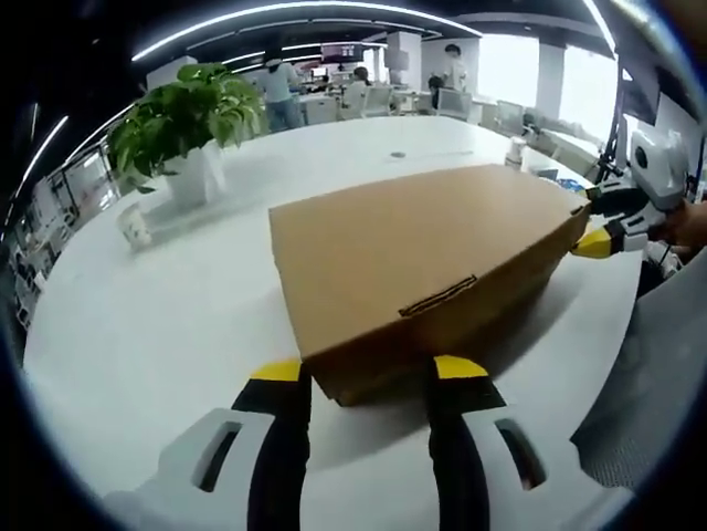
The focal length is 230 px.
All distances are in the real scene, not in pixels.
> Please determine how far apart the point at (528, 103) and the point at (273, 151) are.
Around 5329 millimeters.
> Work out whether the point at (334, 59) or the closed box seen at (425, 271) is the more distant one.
Looks like the point at (334, 59).
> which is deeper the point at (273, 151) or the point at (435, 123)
Probably the point at (435, 123).
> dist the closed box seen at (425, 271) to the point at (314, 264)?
Best guess: 55 millimeters.
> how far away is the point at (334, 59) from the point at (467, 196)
The distance is about 3553 millimeters.
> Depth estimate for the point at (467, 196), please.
I'd say 166 millimeters.
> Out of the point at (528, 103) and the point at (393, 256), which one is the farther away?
The point at (528, 103), by depth.
